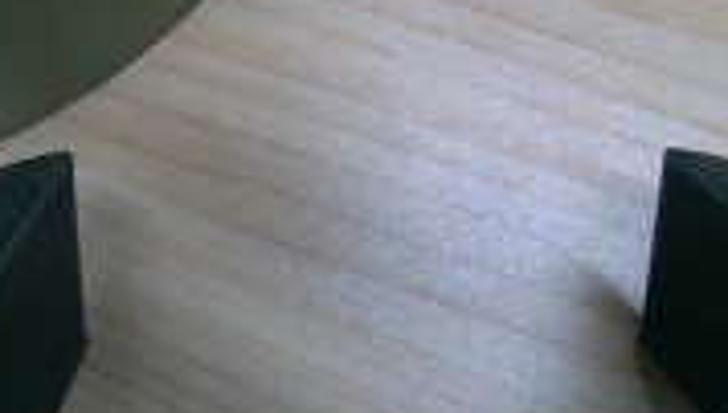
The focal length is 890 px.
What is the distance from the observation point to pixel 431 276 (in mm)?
113

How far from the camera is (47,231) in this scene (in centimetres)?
7.8

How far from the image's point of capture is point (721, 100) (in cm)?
12.7

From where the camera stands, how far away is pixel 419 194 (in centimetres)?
11.8

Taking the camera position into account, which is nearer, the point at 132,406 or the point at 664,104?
the point at 132,406

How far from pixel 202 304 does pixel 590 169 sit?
2.13 inches

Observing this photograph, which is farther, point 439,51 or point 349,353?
point 439,51

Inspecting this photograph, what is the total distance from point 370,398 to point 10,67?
5.9 cm

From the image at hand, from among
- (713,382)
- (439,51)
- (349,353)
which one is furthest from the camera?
(439,51)

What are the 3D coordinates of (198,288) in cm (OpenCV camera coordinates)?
(-2.0, 1.0, 10.9)

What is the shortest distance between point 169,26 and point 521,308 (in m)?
0.061

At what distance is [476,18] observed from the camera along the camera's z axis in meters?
0.131

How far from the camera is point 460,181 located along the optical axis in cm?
11.9

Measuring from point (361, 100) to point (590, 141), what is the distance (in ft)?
0.103

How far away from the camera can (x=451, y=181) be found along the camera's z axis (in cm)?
11.9

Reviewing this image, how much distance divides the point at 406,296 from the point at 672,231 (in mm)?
34

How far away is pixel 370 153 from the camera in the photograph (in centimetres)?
12.0

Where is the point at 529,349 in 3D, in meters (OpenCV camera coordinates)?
(0.019, 0.017, 0.110)

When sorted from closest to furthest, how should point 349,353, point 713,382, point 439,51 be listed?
point 713,382
point 349,353
point 439,51

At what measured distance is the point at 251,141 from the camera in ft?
0.389

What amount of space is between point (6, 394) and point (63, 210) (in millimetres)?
20

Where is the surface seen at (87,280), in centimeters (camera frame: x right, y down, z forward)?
(-3.5, 0.9, 11.0)

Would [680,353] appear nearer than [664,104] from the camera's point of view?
Yes
